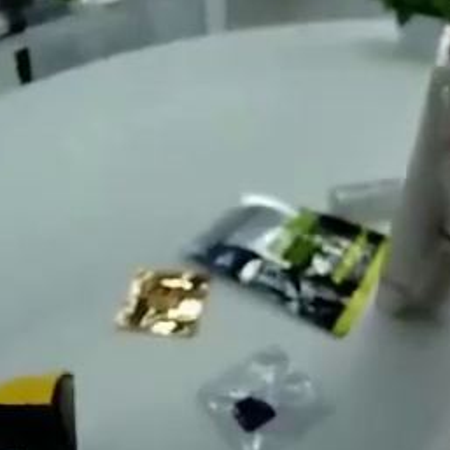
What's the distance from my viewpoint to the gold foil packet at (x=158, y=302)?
11.0 inches
